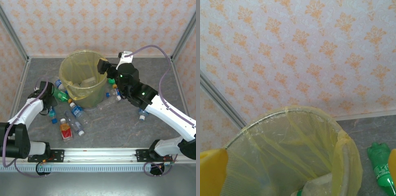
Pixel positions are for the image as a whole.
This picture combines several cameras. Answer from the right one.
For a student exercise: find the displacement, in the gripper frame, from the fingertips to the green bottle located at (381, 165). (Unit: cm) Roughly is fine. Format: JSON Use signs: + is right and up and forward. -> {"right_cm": 18, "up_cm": -26, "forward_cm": 21}
